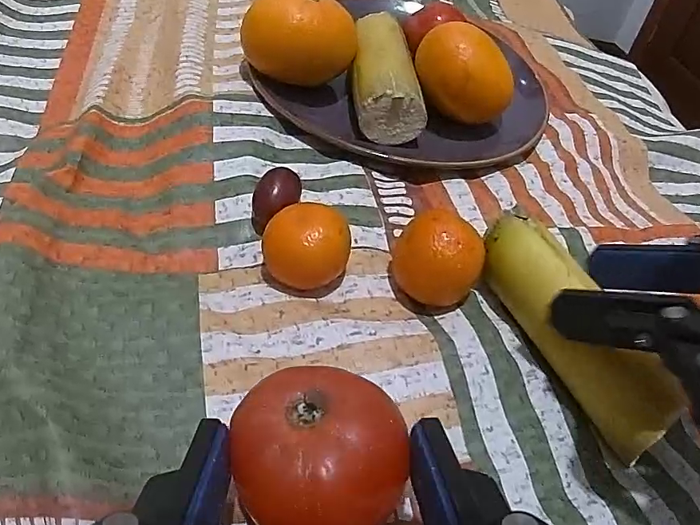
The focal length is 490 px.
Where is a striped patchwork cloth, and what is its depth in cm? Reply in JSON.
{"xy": [9, 286], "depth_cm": 15.8}
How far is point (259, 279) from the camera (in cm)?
19.5
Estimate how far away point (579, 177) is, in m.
0.257
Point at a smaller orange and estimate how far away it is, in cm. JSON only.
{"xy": [306, 236], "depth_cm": 17.7}
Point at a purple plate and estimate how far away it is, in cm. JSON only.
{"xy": [323, 113], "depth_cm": 25.7}
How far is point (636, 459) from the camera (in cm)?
14.5
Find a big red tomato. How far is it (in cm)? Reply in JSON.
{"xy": [319, 448], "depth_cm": 10.5}
